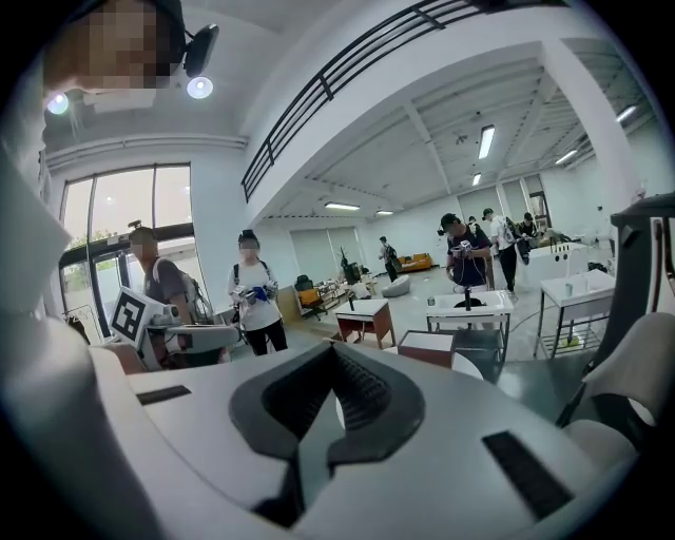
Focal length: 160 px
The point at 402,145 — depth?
approximately 7 feet
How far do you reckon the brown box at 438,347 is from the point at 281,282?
approximately 14 feet
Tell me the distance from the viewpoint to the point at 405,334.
approximately 2 feet
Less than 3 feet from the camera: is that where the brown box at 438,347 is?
yep
